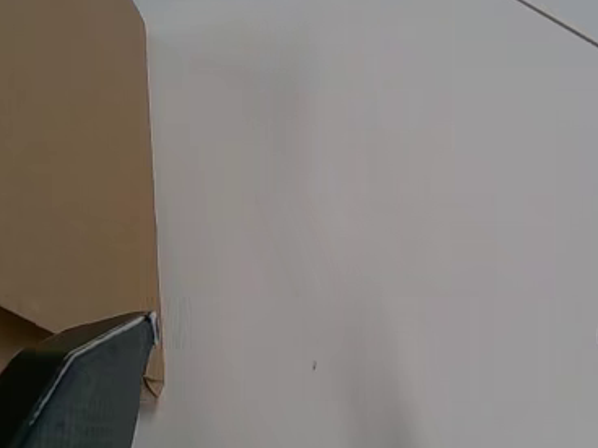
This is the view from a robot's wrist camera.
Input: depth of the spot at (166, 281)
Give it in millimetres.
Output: About 200 millimetres
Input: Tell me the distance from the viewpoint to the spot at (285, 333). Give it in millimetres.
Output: About 188 millimetres
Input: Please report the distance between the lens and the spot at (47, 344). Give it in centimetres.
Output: About 7.9 centimetres
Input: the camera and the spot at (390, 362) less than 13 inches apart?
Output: Yes
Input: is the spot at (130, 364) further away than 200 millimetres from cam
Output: No
